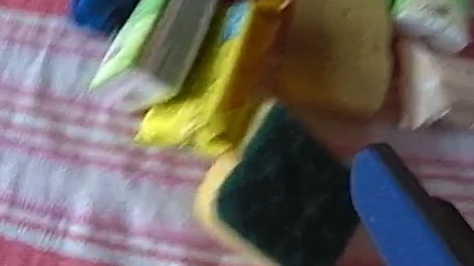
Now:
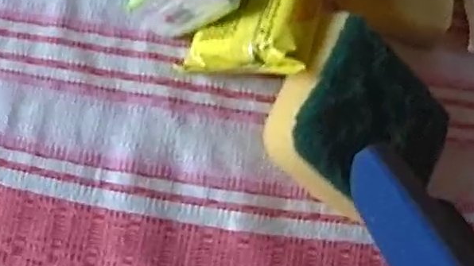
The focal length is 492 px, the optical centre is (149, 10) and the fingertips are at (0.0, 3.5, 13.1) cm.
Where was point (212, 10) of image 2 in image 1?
[159, 94]
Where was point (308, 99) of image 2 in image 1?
[228, 177]
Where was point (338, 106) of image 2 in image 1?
[252, 184]
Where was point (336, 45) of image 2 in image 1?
[257, 131]
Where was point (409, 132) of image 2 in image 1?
[323, 204]
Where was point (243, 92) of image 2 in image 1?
[188, 161]
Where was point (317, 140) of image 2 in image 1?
[233, 211]
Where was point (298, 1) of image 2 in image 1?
[228, 92]
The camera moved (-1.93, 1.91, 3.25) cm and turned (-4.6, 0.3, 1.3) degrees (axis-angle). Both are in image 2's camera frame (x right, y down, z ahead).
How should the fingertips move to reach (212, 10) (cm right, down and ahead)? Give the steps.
Match in image 1: (159, 94)
Lens distortion: small
Without the rotation = (159, 94) rotated by (4.6, -0.3, -1.3) degrees = (158, 54)
Shift in x = 158 − 212 = -54 px
Pixels from centre = 158 − 149 = 9 px
Depth = (focal length × move right − pixels from centre × move ahead) / shift = (492 × (-1.93) − 9 × 3.25) / (-54) = (-949.56 − 29.25) / (-54) = -978.81 / (-54) = 18.1 cm
Right of the camera = (x − centre x) × depth / focal length = (212 − 149) × 18.1 / 492 = 2.3 cm
Down from the camera = (y − centre y) × depth / focal length = (10 − 10) × 18.1 / 492 = 0.0 cm
Offset = (right, down, depth) − fingertips = (2.3, 0.0, 18.1) − (0.0, 3.5, 13.1) = (2.3, -3.5, 5.0) cm
Is that point where the fingertips would close? no
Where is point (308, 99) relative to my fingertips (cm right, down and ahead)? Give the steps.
Match in image 1: (228, 177)
Lens distortion: small
Without the rotation = (228, 177) rotated by (4.6, -0.3, -1.3) degrees = (227, 132)
Shift in x = 227 − 308 = -81 px
Pixels from centre = 227 − 149 = 78 px
Depth = (focal length × move right − pixels from centre × move ahead) / shift = (492 × (-1.93) − 78 × 3.25) / (-81) = (-949.56 − 253.5) / (-81) = -1203.06 / (-81) = 14.9 cm
Right of the camera ≈ 5.0 cm
Down from the camera ≈ 2.8 cm
Offset = (right, down, depth) − fingertips = (5.0, 2.8, 14.9) − (0.0, 3.5, 13.1) = (5.0, -0.7, 1.8) cm
Is that point where the fingertips would close? no
